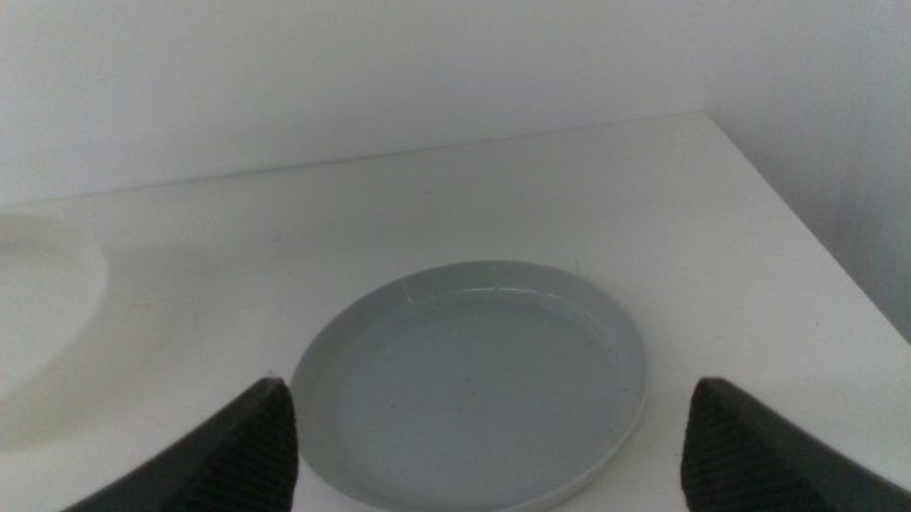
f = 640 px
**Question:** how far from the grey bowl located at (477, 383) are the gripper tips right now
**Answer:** 22.6 cm

